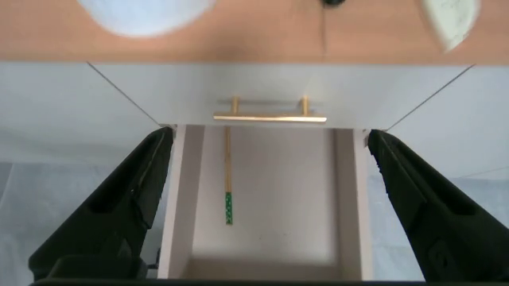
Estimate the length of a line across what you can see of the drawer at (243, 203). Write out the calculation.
Actual span ≈ 35.4 cm
Edge pixels: (167, 202), (367, 205)
Span in pixels = sqrt((367 - 167)^2 + (205 - 202)^2) = 200 px
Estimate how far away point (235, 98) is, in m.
0.318
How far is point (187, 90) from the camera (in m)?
0.295
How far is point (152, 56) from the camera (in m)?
0.240
